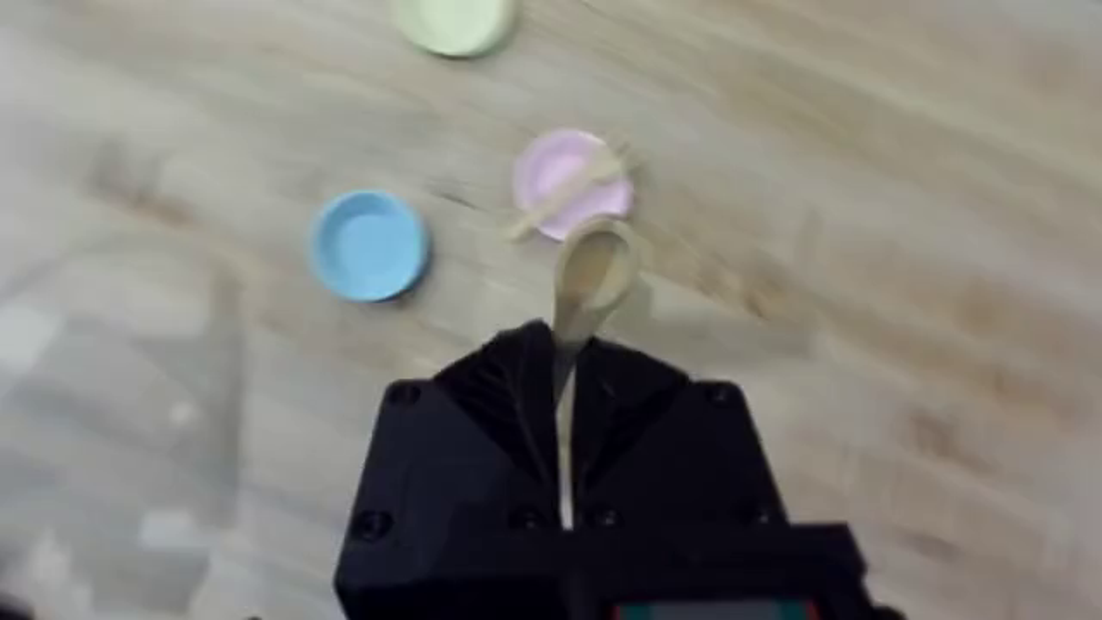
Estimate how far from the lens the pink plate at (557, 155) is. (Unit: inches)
17.6 inches.
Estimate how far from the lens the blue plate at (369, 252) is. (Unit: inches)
17.5 inches.
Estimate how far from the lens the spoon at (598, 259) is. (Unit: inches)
7.9 inches.
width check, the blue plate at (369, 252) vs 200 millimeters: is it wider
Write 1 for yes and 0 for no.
0
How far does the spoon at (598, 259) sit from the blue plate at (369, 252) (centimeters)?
28.6 centimeters.
